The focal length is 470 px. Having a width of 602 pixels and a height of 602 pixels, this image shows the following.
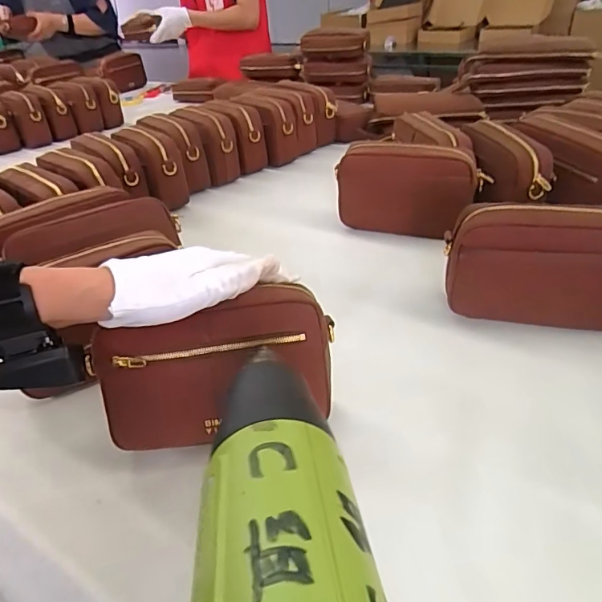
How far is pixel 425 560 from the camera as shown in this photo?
340 mm

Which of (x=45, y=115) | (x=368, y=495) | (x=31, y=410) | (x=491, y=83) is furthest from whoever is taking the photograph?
(x=45, y=115)

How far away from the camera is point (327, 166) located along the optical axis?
0.965 metres

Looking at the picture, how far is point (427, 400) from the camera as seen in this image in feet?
1.465

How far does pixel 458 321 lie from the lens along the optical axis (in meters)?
0.540

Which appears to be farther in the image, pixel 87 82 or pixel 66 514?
pixel 87 82

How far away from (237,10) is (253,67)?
0.298 meters

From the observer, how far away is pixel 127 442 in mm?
396

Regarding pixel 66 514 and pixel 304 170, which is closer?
pixel 66 514

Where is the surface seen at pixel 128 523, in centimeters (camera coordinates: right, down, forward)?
(-13.9, 17.9, 37.7)

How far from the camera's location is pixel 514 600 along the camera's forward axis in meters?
0.315

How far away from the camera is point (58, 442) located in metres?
0.438

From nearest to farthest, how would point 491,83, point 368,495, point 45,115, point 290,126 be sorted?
point 368,495
point 290,126
point 491,83
point 45,115

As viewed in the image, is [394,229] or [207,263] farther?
[394,229]

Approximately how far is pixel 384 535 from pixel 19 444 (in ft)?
1.117

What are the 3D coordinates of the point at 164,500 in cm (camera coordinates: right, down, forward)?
(-11.3, 16.5, 39.0)

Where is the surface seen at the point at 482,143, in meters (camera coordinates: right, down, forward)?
(0.254, -0.222, 0.660)

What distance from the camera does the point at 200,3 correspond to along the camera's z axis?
1.545 metres

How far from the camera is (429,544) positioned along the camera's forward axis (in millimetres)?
348

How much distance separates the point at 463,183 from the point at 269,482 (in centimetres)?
54.2

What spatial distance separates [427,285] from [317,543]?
468mm

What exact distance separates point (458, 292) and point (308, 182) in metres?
0.475

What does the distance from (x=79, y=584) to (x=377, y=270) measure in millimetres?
458
